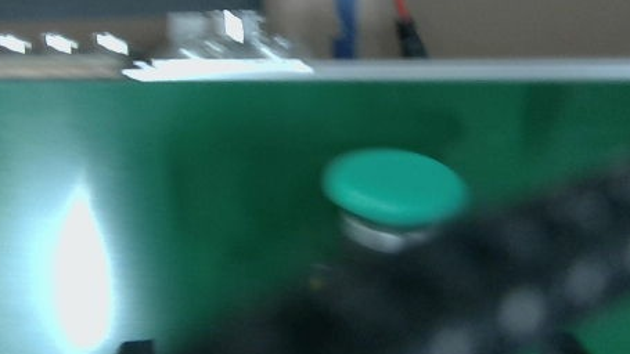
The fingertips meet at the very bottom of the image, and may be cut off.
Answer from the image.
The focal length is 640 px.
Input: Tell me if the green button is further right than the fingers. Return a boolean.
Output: true
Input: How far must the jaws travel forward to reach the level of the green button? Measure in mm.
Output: around 29mm
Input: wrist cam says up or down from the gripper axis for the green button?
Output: up
